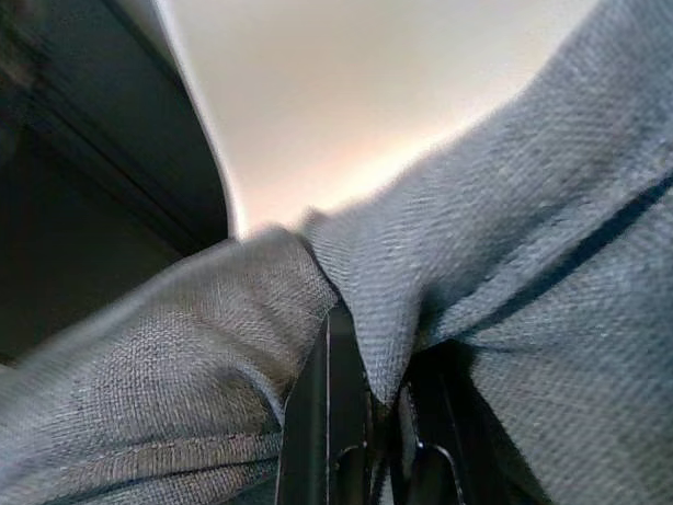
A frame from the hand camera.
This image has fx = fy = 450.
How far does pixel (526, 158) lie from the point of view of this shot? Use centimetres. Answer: Close to 6.0 cm.
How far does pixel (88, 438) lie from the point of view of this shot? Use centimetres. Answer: Close to 8.9 cm.
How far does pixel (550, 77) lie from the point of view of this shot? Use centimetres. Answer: Close to 6.2 cm.
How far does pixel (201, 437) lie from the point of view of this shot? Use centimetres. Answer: Close to 8.9 cm.
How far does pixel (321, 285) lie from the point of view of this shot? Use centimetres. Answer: Close to 11.1 cm.
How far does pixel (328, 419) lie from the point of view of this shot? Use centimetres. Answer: Close to 6.9 cm.
